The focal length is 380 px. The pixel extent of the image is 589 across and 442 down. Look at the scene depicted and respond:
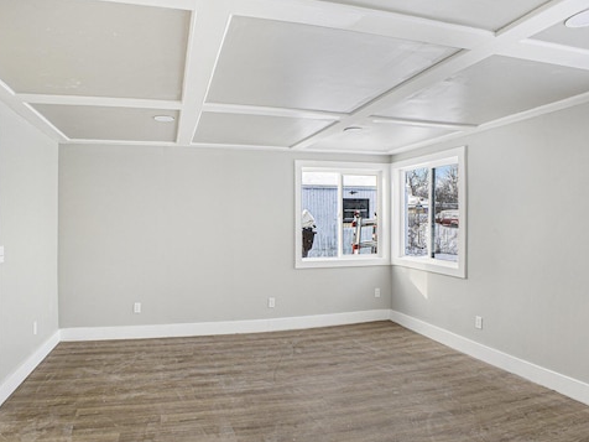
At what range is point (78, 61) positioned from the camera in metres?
2.12

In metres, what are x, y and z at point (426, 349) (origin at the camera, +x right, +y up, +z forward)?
(1.44, -1.43, 4.44)

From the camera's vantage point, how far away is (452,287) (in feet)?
15.0

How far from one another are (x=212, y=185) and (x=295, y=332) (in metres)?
2.16

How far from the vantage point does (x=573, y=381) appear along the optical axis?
11.1 ft

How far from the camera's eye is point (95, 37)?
1.86 m

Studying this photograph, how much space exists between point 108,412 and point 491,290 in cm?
369

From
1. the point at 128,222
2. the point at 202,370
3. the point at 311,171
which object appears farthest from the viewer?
the point at 311,171

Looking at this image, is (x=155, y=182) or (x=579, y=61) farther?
(x=155, y=182)

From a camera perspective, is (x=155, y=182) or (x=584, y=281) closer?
(x=584, y=281)

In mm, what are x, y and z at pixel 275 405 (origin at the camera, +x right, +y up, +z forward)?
(-160, -1438, 2998)

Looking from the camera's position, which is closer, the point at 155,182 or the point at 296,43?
the point at 296,43

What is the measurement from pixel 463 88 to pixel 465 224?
1.86 metres

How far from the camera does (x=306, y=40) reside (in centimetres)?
202

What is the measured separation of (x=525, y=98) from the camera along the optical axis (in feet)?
10.7

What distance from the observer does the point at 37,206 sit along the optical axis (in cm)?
359

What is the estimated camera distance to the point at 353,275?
5460mm

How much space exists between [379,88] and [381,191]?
2.97m

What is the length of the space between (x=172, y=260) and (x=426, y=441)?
3271 millimetres

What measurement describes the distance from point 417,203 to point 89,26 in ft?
14.8

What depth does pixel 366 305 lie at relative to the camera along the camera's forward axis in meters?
5.54

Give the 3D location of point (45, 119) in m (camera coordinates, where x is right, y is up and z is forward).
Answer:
(-2.28, 0.93, 3.30)

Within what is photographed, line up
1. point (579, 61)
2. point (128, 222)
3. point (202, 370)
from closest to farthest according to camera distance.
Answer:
point (579, 61), point (202, 370), point (128, 222)
